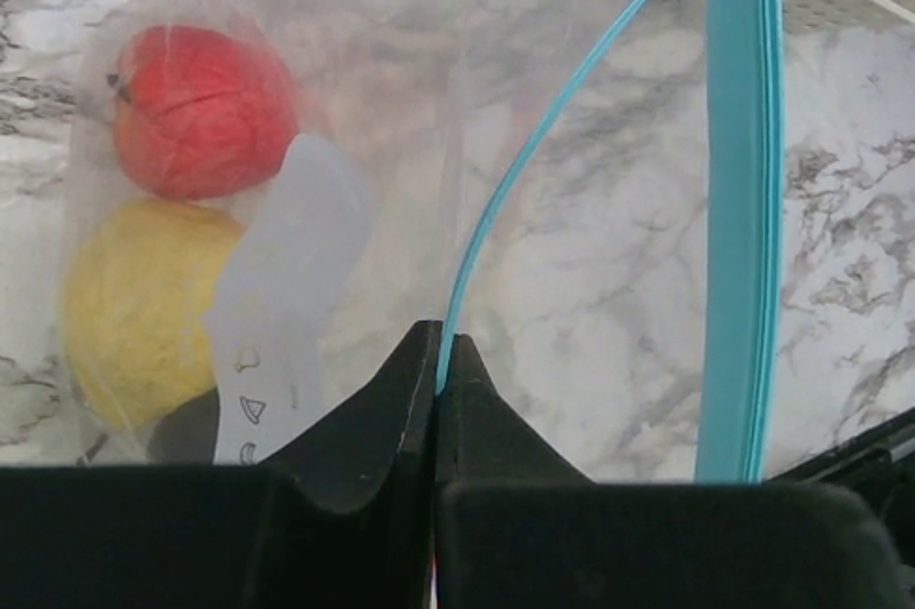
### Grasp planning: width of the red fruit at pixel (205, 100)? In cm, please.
Around 6.4 cm

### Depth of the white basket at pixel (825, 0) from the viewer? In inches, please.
Around 15.9 in

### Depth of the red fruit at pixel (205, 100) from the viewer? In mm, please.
Around 256 mm

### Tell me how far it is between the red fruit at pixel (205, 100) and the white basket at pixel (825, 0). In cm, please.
Around 33.8 cm

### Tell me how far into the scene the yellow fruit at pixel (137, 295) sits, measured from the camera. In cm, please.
Around 25.3 cm

